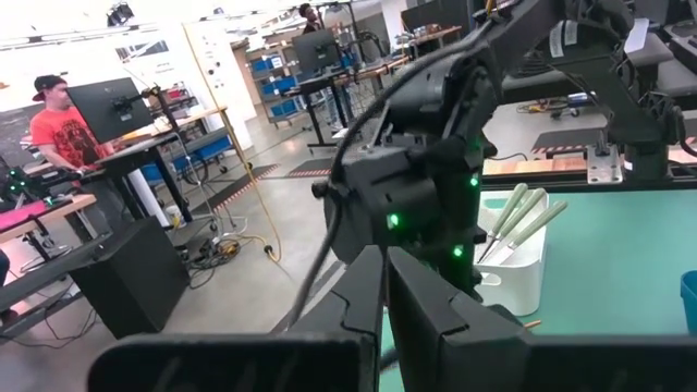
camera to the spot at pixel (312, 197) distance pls approximately 349.8 cm
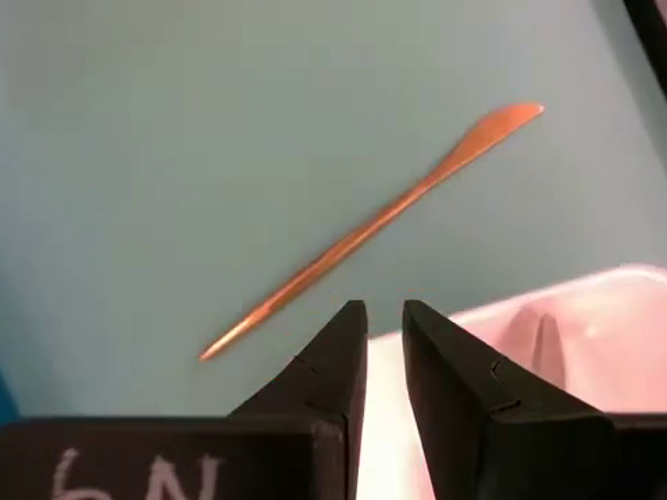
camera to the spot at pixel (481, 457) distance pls approximately 6.3 cm
